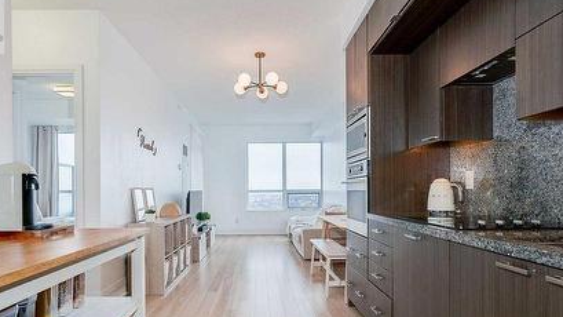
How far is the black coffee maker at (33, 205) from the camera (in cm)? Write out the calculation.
Endpoints: (22, 174), (39, 230)
Actual size: about 25.2 cm
Size in pixels = sqrt((39 - 22)^2 + (230 - 174)^2) = 59 px
Focal length: about 360 px
Distance from the camera = focal length * actual size / size in pixels = 360 * 25.2 / 59 = 153.8 cm
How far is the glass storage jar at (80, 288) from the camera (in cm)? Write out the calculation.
Endpoints: (79, 274), (79, 307)
Actual size: about 16.3 cm
Size in pixels = 307 - 274 = 33 px
Distance from the camera = focal length * actual size / size in pixels = 360 * 16.3 / 33 = 177.8 cm
